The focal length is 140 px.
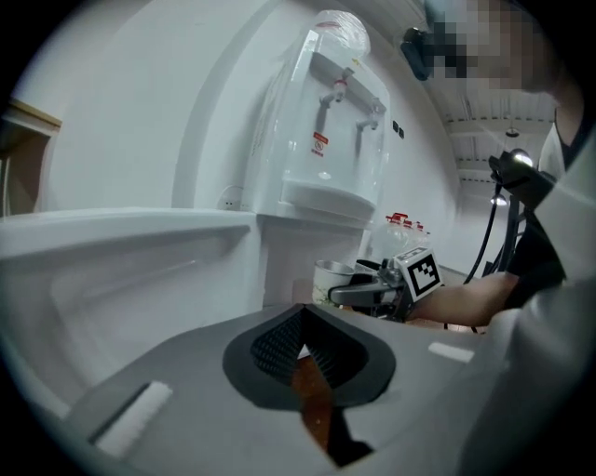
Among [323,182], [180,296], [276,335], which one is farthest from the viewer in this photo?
[323,182]

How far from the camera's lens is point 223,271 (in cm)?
18.6

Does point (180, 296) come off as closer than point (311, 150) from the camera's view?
Yes

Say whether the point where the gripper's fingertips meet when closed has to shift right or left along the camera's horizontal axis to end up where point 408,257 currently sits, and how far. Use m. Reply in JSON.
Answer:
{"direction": "right", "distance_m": 0.165}

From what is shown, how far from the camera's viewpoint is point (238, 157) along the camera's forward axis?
1.660 ft

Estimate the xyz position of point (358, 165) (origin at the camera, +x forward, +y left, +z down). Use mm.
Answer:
(299, -137, -167)

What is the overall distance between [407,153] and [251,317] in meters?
1.766

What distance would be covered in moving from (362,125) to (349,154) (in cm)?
9.7

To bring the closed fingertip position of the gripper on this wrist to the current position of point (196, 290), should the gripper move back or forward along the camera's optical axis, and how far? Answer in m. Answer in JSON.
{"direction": "forward", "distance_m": 0.046}

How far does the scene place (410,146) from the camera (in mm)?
1124

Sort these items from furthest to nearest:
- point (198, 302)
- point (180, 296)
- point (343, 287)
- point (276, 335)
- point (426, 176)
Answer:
point (426, 176), point (343, 287), point (198, 302), point (180, 296), point (276, 335)

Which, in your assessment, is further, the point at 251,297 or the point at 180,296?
the point at 251,297

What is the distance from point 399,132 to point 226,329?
5.670 ft

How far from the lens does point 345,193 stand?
0.740ft

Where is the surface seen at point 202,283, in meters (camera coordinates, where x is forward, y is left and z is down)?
(0.163, 0.134, 0.064)

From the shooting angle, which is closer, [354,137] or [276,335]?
[276,335]

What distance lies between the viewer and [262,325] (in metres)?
0.071

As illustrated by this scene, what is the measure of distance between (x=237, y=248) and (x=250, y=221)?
0.140 ft

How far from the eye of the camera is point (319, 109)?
0.228 m

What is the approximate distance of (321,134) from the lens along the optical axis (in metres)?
0.244

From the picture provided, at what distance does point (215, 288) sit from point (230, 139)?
578 mm

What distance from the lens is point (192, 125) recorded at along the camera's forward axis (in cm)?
37.5

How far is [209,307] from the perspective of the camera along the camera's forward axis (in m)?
0.176

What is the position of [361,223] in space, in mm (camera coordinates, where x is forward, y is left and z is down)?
(311, -141, -29)

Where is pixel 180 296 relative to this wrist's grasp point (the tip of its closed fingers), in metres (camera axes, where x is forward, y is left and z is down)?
(0.022, 0.156, 0.020)

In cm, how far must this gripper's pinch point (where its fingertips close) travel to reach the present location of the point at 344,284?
13.8

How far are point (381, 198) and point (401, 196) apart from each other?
115.9cm
